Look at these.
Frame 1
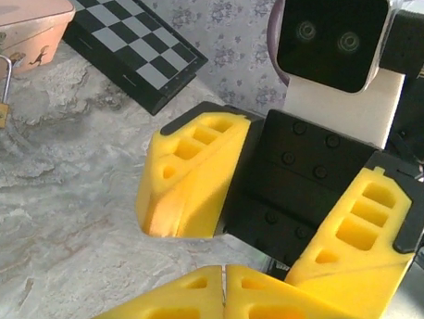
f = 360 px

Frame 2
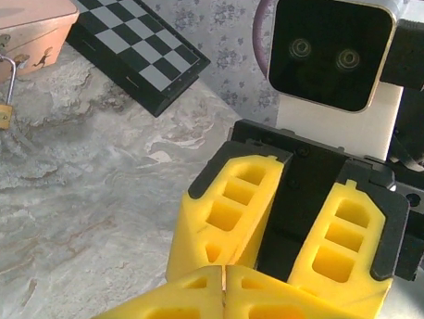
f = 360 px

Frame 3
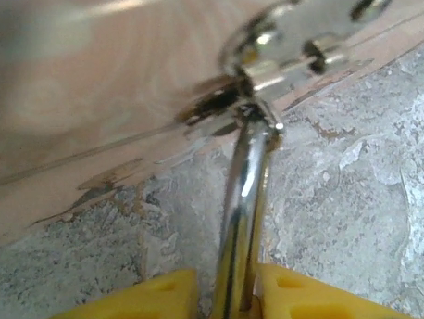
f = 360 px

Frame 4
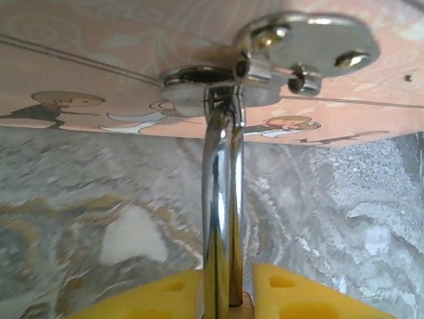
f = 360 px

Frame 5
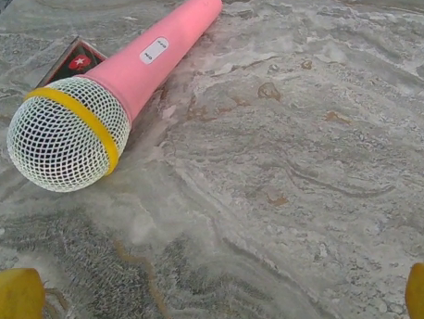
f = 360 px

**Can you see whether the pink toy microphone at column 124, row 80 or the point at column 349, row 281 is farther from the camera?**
the pink toy microphone at column 124, row 80

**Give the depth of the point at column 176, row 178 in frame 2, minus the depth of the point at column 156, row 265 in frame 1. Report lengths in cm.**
9.6 cm

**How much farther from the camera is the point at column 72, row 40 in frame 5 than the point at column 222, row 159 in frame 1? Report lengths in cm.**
13.3 cm

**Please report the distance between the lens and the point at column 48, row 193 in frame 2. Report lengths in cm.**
37.0 cm

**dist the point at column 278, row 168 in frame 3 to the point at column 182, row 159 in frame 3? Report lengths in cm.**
3.3 cm

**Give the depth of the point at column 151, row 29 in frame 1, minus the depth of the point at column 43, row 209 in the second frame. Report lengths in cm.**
24.3 cm

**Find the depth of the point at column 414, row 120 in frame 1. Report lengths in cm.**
20.5 cm

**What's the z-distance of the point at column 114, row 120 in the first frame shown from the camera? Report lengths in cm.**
48.5 cm

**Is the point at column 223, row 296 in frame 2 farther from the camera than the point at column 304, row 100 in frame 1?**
nope

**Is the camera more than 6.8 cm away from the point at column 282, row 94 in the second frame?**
yep

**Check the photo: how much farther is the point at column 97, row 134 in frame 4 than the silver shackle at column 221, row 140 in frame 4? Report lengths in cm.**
4.3 cm

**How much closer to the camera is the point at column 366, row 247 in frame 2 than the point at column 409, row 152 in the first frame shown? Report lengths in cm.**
10.0 cm

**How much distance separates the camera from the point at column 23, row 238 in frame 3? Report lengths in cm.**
9.1 cm

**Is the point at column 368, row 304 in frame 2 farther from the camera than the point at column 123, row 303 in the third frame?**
yep

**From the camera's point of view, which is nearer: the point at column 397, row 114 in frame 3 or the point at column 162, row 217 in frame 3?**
the point at column 162, row 217 in frame 3

